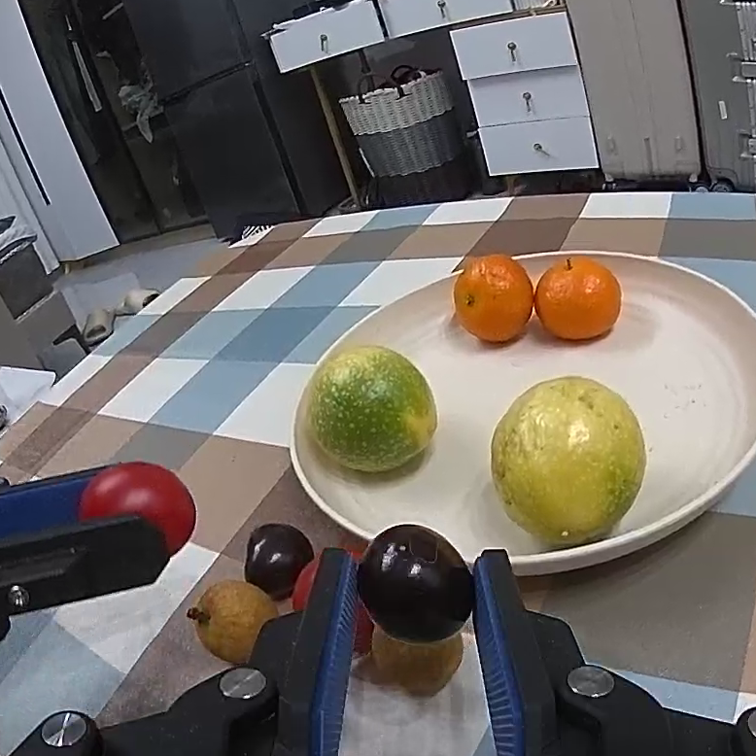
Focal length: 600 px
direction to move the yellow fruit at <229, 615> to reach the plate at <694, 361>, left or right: right
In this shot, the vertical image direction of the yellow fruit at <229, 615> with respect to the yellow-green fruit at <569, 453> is down.
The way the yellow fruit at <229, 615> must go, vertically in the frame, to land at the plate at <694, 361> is up.
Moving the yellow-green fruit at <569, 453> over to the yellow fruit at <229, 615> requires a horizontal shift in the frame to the left.
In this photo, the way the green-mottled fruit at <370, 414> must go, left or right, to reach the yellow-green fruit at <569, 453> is right.
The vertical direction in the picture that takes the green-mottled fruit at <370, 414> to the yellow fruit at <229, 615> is down.
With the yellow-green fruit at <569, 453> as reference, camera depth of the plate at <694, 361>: farther.
